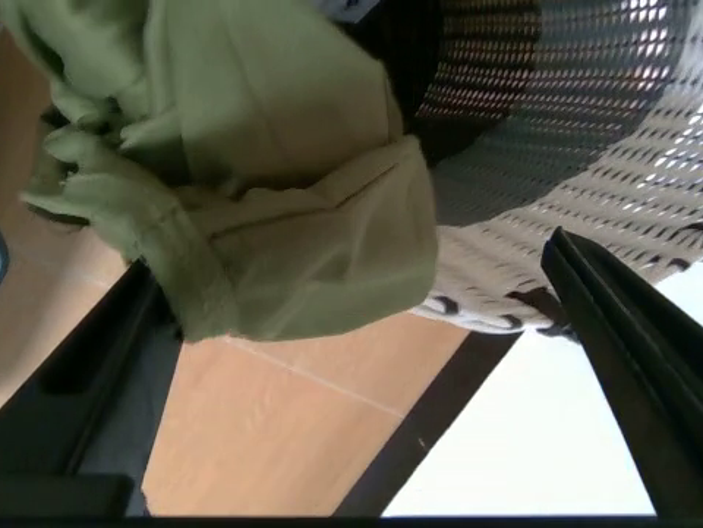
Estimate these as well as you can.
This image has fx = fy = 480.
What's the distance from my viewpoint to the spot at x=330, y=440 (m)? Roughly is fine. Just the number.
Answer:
0.84
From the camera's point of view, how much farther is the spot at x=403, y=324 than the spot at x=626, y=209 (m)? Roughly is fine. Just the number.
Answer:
0.44
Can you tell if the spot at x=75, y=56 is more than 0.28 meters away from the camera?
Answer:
no
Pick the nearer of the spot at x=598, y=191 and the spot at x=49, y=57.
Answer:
spot at x=49, y=57
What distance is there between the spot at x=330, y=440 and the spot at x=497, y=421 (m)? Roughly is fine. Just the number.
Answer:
0.29
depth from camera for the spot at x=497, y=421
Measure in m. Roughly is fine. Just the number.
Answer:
0.74
